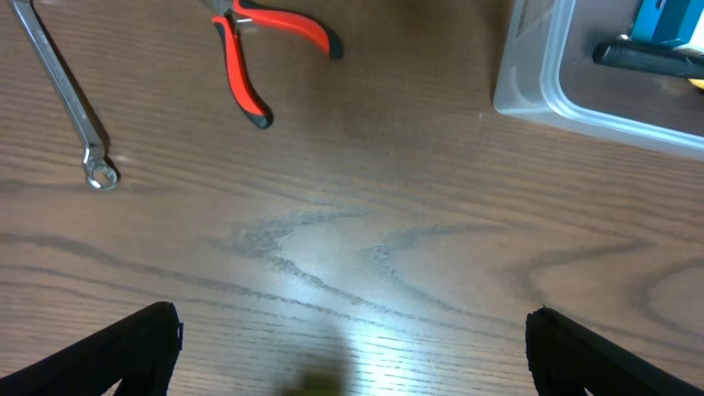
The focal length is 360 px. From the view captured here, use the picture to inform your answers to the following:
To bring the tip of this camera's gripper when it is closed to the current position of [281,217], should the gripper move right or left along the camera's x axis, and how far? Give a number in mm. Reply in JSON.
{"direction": "left", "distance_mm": 55}

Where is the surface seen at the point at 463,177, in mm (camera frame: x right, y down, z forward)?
(81, -16, 268)

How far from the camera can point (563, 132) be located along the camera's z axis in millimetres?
264

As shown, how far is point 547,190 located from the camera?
0.885 ft

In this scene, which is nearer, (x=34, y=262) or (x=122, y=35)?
(x=122, y=35)

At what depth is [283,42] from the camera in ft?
0.829

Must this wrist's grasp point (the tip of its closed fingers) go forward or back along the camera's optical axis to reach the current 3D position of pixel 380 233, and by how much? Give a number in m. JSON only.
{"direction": "forward", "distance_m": 0.177}

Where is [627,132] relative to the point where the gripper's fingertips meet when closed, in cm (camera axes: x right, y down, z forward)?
(13.4, -6.6, 7.7)

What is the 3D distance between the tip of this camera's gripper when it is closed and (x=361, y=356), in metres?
0.212

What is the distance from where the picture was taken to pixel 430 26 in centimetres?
25.3

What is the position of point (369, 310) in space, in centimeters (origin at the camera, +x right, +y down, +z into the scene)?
(1.1, 8.8, 28.1)

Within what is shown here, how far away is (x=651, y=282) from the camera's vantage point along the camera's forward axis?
0.281 metres

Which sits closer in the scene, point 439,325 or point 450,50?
point 450,50

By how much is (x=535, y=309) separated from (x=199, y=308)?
0.265 metres

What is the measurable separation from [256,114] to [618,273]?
0.996ft

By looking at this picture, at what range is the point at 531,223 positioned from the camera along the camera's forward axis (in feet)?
0.896

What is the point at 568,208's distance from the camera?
0.272 metres

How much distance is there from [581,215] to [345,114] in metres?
0.195

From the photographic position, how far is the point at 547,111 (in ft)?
0.617

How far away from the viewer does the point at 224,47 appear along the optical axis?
24.9 centimetres

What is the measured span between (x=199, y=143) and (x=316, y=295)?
0.144 m

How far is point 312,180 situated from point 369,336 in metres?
0.131

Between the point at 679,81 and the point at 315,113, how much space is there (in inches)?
10.55

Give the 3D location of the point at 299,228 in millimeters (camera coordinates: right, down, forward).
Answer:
(-42, 23, 271)
